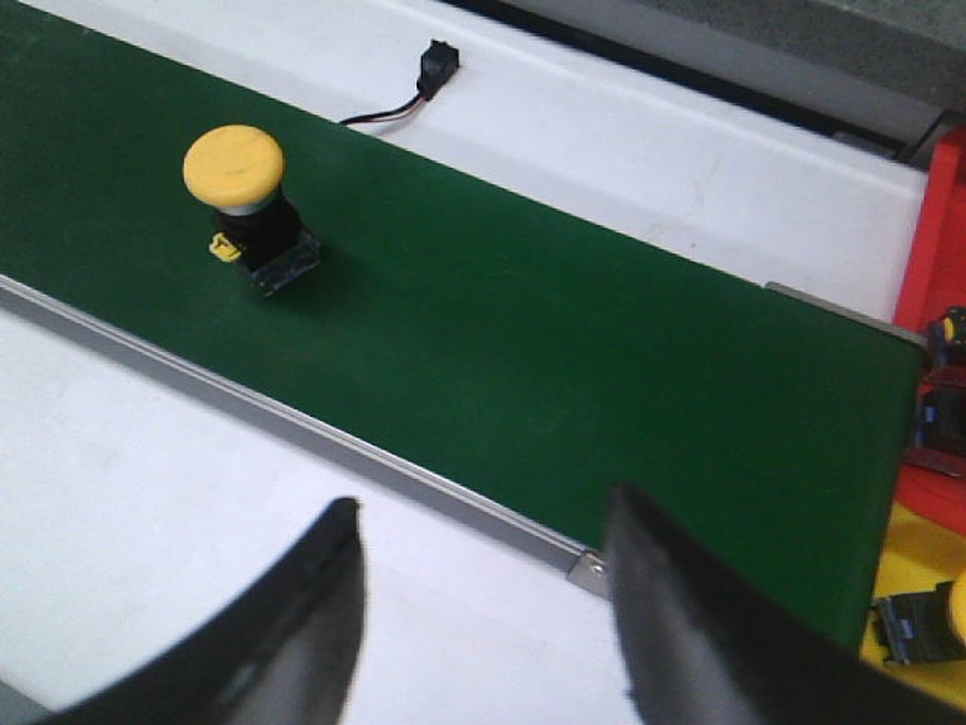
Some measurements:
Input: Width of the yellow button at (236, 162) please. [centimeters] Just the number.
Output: 3.7
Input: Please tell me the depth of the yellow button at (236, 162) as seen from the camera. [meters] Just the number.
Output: 0.290
